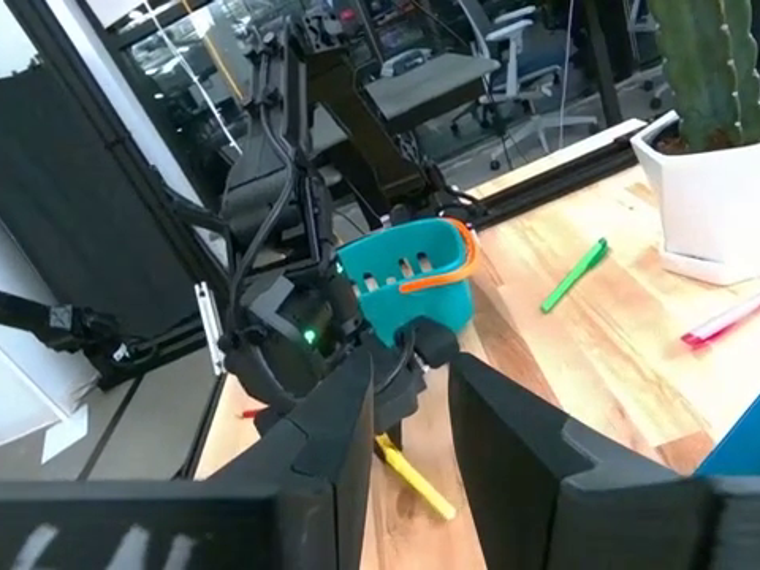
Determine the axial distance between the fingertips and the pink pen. approximately 12.1 in
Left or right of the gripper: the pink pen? right
